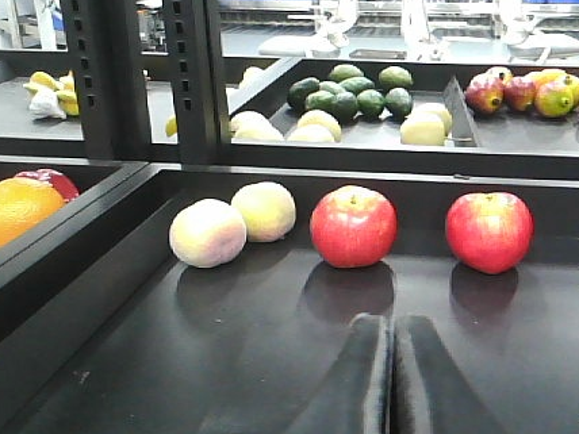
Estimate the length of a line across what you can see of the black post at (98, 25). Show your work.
Real span ≈ 9.0 cm
Edge pixels: (65, 30), (137, 21)
Span in pixels = √((137 − 65)² + (30 − 21)²) = 73 px
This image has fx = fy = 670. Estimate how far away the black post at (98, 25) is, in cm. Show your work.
Distance = focal length × real span ÷ span in pixels = 670 × 9.0 ÷ 73 = 82.6 cm
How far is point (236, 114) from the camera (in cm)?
115.9
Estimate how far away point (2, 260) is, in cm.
62.5
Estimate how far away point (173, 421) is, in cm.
52.3
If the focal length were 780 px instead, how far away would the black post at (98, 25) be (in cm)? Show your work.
Distance = focal length × real span ÷ span in pixels = 780 × 9.0 ÷ 73 = 96.2 cm
